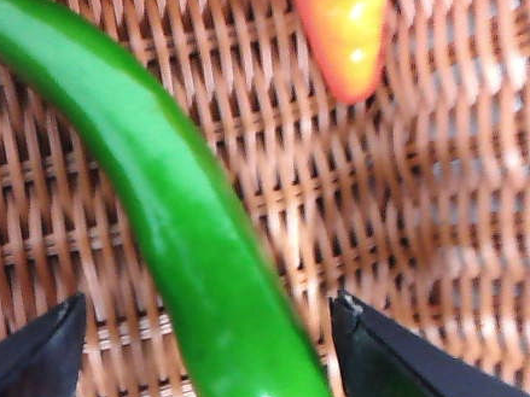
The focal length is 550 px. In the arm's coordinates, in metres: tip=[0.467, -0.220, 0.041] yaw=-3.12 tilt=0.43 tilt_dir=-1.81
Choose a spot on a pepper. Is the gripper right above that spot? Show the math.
Pepper: at (179, 223)
Going straight down, the gripper lands at: (210, 310)
Gap right in the image ≈ -0.009 m
Gap up in the image ≈ 0.020 m
Image right, in the arm's axes = (cos(yaw), sin(yaw)) = (cos(-3.12), sin(-3.12)) = (-1.000, -0.022)
Image up, in the arm's axes = (-sin(yaw), cos(yaw)) = (0.022, -1.000)
Move = gap right × image right + gap up × image up = -0.009 × (-1.000, -0.022) + 0.020 × (0.022, -1.000) = (0.009, -0.020) m
Target = tip + move = (0.467, -0.220) + (0.009, -0.020) = (0.476, -0.240) m
Distance to move = √(0.009² + (-0.020)²) = 0.022 m
Lined up (within 0.02 m)? 0.022 ≥ 0.02, so no
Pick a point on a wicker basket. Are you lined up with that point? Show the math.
Wicker basket: at (491, 212)
Going straight down, the gripper lands at: (210, 310)
Gap right in the image ≈ 0.066 m
Gap up in the image ≈ 0.024 m
Image right, in the arm's axes = (cos(yaw), sin(yaw)) = (cos(-3.12), sin(-3.12)) = (-1.000, -0.022)
Image up, in the arm's axes = (-sin(yaw), cos(yaw)) = (0.022, -1.000)
Move = gap right × image right + gap up × image up = 0.066 × (-1.000, -0.022) + 0.024 × (0.022, -1.000) = (-0.065, -0.025) m
Target = tip + move = (0.467, -0.220) + (-0.065, -0.025) = (0.402, -0.245) m
Distance to move = √((-0.065)² + (-0.025)²) = 0.070 m
Lined up (within 0.02 m)? 0.070 ≥ 0.02, so no
